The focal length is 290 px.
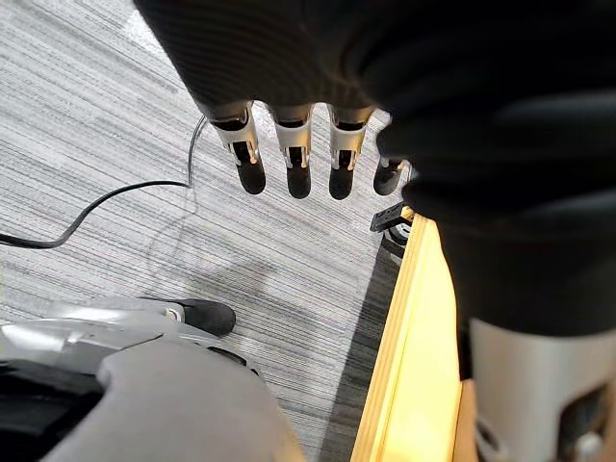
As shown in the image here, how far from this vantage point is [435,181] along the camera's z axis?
0.185 feet

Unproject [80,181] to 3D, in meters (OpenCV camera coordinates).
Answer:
(-0.408, -0.102, 0.503)

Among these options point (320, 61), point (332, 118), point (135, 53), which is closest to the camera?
point (320, 61)

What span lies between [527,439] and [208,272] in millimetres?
571

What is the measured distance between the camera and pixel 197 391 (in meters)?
0.10

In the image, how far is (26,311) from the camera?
0.44 meters

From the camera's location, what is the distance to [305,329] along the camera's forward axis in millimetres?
632

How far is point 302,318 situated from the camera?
63.5 centimetres

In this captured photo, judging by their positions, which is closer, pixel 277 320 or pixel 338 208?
pixel 277 320

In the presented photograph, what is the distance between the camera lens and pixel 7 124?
0.47 m

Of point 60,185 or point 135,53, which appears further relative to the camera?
point 135,53

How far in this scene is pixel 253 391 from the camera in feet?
0.40

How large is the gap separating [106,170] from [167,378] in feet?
1.85

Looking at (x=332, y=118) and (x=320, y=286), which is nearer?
(x=332, y=118)

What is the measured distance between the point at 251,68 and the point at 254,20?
17mm

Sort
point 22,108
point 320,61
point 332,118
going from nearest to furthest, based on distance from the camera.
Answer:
point 320,61
point 332,118
point 22,108

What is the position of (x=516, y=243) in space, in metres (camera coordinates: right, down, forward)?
(0.033, 0.000, 0.047)

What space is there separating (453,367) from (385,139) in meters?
0.57

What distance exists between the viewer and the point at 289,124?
14.4 centimetres

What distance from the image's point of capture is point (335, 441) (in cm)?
61.3

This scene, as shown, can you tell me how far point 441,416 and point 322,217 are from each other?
456mm

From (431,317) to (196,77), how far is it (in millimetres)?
540

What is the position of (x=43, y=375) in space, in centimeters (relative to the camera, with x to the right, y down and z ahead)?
(-8.2, 4.1, 8.6)
